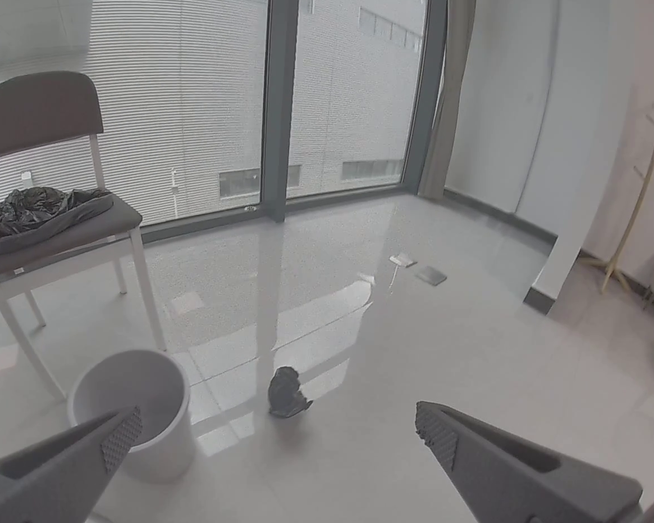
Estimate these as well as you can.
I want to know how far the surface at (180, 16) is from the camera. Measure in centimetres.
94.9 centimetres from the camera.
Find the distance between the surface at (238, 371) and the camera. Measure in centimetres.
Somewhere near 76.7 centimetres.
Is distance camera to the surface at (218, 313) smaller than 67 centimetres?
No
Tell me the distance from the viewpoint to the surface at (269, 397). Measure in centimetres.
It's about 61.9 centimetres away.
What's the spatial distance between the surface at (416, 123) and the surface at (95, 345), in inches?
About 105.4 inches apart.
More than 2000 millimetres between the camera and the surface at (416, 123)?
Yes
